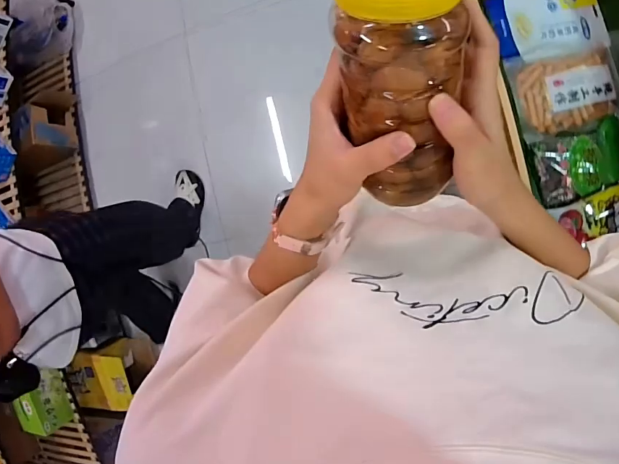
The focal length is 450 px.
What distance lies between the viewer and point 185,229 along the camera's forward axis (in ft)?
4.787

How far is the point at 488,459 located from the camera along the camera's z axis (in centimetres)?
17.5

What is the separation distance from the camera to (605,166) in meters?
0.712

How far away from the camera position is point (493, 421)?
0.639 feet

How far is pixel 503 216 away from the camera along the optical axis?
0.962 ft

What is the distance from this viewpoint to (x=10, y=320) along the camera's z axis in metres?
0.521

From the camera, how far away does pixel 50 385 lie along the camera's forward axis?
124.6cm

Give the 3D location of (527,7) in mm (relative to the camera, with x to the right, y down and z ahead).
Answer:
(425, -434, 714)

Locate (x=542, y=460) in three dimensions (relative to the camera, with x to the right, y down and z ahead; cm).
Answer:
(10.4, 11.1, 16.6)

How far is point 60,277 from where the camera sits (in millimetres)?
734

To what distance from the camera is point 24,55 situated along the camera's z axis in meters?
1.524

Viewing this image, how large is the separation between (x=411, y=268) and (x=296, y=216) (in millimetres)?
97

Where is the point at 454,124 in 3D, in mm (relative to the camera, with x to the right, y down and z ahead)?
(81, -60, 235)
